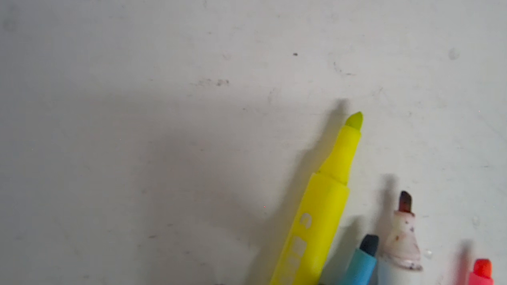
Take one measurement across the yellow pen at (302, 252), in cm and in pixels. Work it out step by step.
True span ≈ 1.5 cm
Edges: (284, 245), (325, 261)
Apparent span = sqrt((325 - 284)^2 + (261 - 245)^2) = 44 px
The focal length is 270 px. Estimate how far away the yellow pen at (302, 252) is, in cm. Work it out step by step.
Distance = focal length * true span / apparent span = 270 * 1.5 / 44 = 9.2 cm
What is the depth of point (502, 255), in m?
0.121
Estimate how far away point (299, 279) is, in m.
0.090
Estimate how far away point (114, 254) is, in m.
0.092
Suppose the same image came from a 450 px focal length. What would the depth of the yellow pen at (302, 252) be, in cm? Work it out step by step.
Distance = focal length * true span / apparent span = 450 * 1.5 / 44 = 15.3 cm
